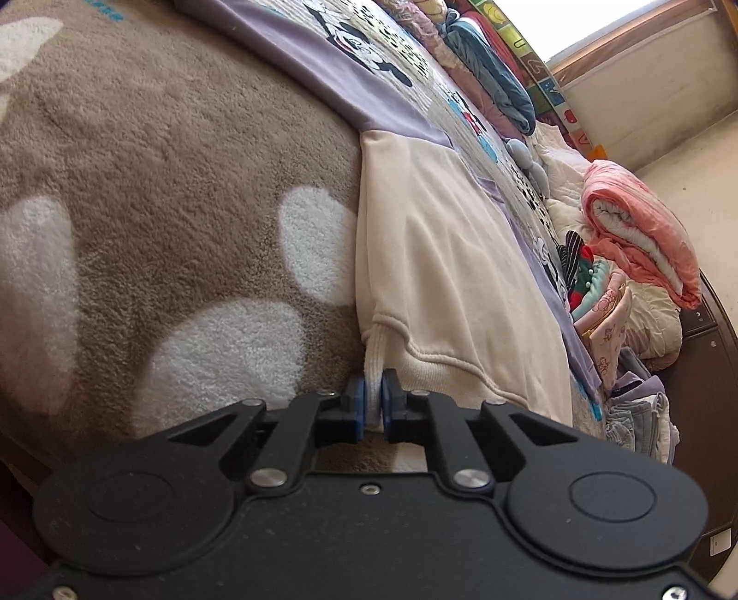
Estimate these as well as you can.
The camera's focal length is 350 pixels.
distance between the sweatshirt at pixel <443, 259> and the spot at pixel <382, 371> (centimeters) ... 12.0
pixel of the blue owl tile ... not in view
